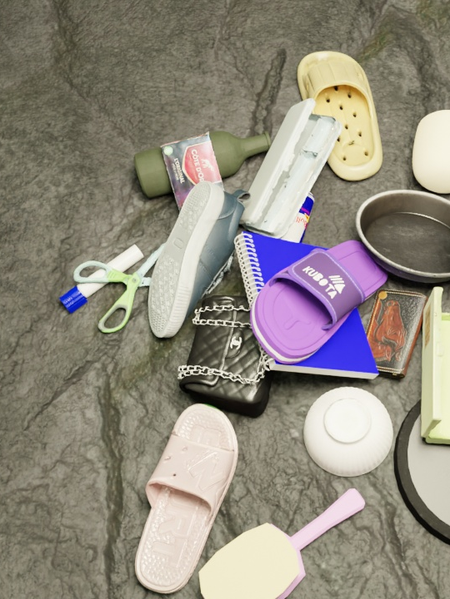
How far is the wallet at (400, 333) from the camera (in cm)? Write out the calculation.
Edges: (405, 290), (381, 373)
Physical size across the view ≈ 11.8 cm
Size in the image = √((405 - 381)² + (373 - 290)²) = 86 px
Focal length ≈ 760 px
Depth = focal length × physical size / size in the image = 760 × 11.8 / 86 = 104.3 cm
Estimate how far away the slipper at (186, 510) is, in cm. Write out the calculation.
Edges: (219, 410), (146, 589)
Physical size across the view ≈ 24.3 cm
Size in the image = √((219 - 146)² + (589 - 410)²) = 193 px
Depth = focal length × physical size / size in the image = 760 × 24.3 / 193 = 95.7 cm
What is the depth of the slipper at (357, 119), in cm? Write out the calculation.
Edges: (318, 51), (369, 177)
Physical size across the view ≈ 21.4 cm
Size in the image = √((369 - 318)² + (177 - 51)²) = 136 px
Depth = focal length × physical size / size in the image = 760 × 21.4 / 136 = 119.6 cm
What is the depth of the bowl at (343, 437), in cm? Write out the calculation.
Edges: (303, 431), (393, 431)
Physical size across the view ≈ 11.7 cm
Size in the image = 393 - 303 = 90 px
Depth = focal length × physical size / size in the image = 760 × 11.7 / 90 = 98.8 cm
